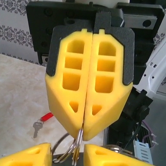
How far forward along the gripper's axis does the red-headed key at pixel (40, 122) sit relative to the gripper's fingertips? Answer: 310 mm
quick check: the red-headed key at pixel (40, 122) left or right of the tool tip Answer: left
